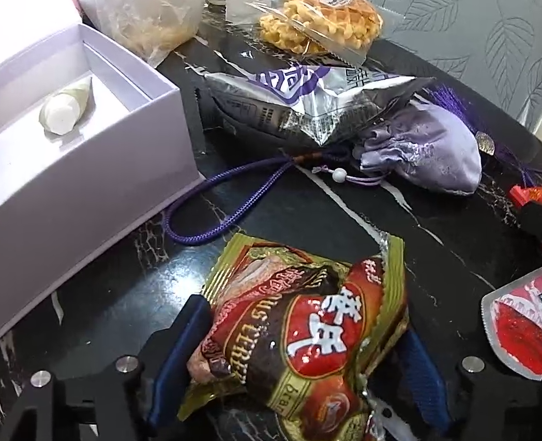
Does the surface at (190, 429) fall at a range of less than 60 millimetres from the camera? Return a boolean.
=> false
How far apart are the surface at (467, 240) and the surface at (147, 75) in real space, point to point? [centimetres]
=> 19.2 centimetres
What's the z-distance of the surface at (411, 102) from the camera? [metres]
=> 0.220 metres
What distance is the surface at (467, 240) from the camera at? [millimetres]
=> 146 millimetres
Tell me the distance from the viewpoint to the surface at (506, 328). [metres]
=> 0.110 metres
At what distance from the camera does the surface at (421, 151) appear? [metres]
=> 0.147 metres
